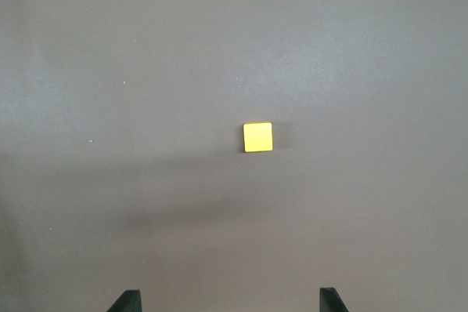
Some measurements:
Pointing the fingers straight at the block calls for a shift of 1.2 inches right and 4.0 inches up.
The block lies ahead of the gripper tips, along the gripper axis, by 16.3 inches.
